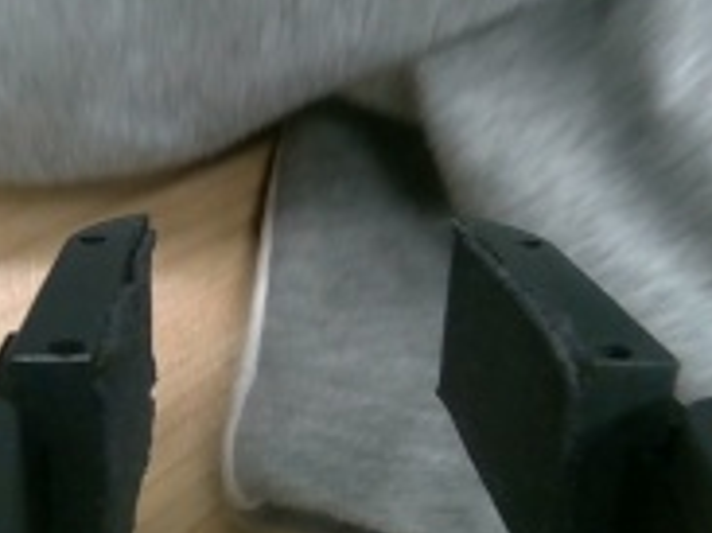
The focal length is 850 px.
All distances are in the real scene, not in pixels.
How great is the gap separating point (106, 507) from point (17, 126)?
72mm

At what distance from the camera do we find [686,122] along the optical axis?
0.153 metres

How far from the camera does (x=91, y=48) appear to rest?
0.122 m

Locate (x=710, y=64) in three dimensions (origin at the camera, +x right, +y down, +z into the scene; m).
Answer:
(0.062, -0.037, 0.162)

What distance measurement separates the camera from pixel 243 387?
5.18 inches

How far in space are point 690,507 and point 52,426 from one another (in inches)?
2.07

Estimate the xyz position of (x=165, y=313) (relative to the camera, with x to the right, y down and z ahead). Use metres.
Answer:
(-0.031, 0.007, 0.133)

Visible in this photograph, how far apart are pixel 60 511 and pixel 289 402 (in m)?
0.061

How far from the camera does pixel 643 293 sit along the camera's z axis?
0.459 feet

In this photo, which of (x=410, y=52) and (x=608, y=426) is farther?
(x=410, y=52)

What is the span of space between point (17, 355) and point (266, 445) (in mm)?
63

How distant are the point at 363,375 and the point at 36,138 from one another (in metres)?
0.064

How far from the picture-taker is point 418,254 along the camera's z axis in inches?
5.55

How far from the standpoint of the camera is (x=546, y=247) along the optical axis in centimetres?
9.8

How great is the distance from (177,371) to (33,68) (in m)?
0.052

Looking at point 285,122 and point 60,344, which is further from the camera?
point 285,122

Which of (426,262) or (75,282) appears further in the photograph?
(426,262)

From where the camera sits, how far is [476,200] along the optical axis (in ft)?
0.451

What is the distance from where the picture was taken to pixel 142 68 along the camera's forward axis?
12.5 centimetres

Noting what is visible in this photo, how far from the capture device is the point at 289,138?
5.89 inches

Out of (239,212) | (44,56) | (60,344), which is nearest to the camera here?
(60,344)

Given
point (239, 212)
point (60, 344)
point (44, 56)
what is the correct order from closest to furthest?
1. point (60, 344)
2. point (44, 56)
3. point (239, 212)

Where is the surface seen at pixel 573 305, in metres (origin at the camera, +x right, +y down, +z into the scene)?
(0.020, 0.004, 0.086)
